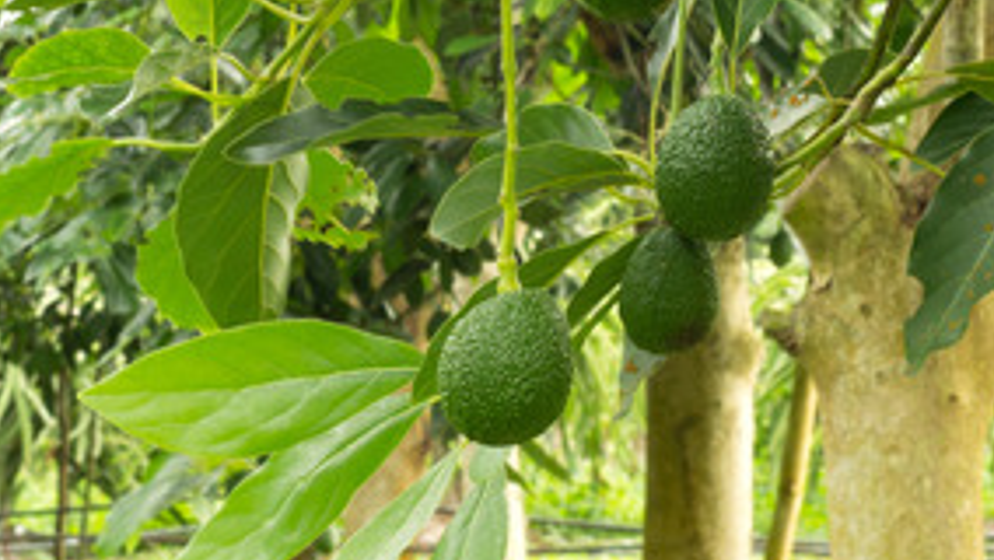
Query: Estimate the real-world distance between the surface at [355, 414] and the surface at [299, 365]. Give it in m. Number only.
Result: 0.04
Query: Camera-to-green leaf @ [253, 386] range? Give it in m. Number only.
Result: 1.35
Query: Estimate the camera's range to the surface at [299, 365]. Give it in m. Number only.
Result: 1.36
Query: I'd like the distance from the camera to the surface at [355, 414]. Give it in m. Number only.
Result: 1.37
